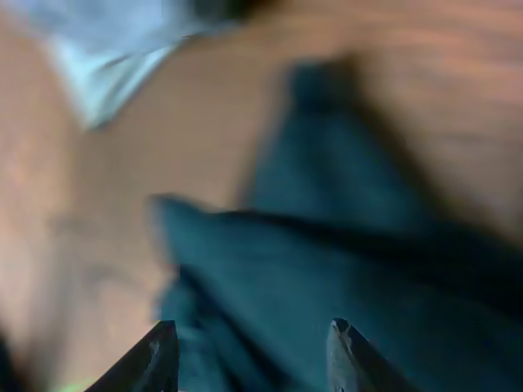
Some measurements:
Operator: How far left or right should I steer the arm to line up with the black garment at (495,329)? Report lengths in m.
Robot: I'd say 0.08 m to the right.
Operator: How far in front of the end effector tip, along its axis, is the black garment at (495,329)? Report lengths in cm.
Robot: 2 cm forward.
